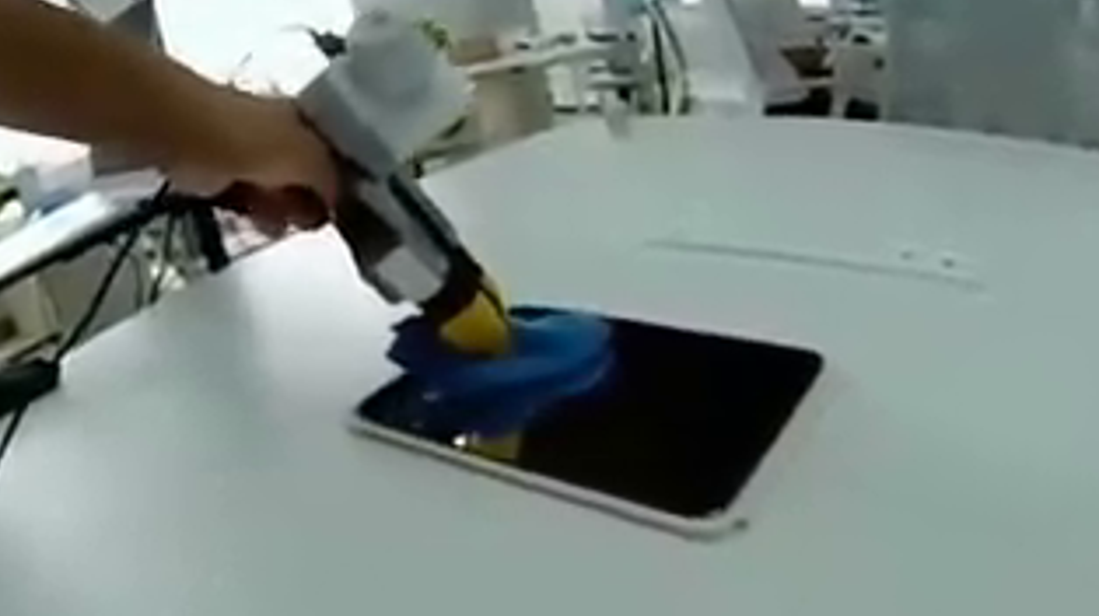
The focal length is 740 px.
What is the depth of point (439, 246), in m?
0.382
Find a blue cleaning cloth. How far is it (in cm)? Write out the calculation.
Location: (565, 351)
Edges: (417, 381), (609, 362)
Size in the image = sqrt((609 - 417)^2 + (381 - 362)^2) = 193 px
Real size ≈ 10.6 cm
Distance = focal length * real size / size in the image = 740 * 10.6 / 193 = 40.6 cm
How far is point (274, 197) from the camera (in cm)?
37.4
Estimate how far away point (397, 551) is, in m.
0.314
